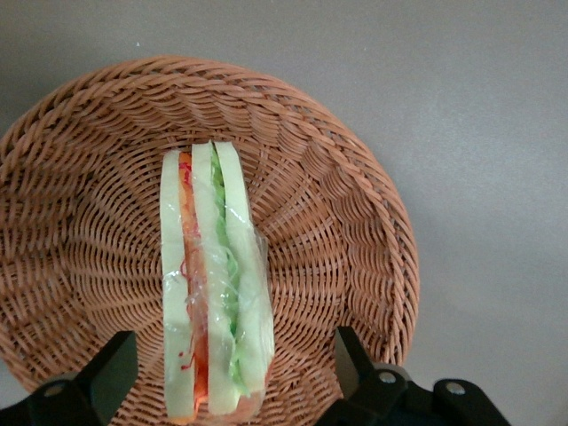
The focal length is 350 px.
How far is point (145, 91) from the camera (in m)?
0.195
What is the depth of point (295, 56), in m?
0.233
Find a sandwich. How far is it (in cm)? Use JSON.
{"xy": [217, 308], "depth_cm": 16.6}
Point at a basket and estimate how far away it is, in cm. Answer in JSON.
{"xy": [82, 155], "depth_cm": 23.2}
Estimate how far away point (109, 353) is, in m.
0.124
